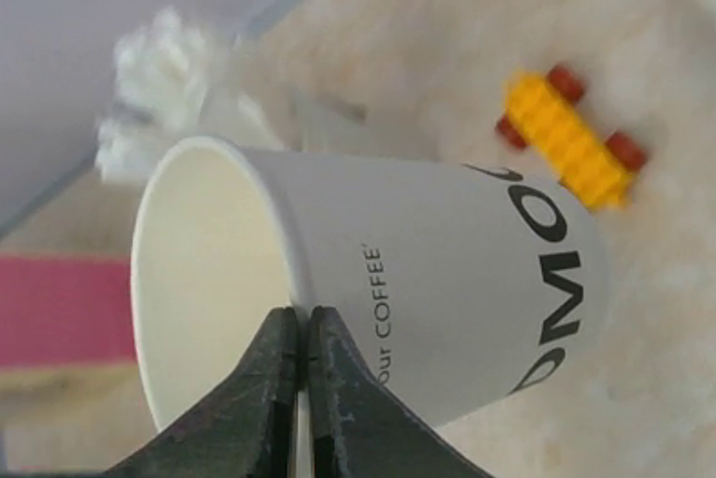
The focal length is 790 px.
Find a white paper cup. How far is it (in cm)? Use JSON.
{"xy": [447, 249], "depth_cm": 18.1}
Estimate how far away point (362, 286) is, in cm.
16.1
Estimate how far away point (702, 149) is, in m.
0.475
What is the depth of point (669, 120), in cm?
48.9
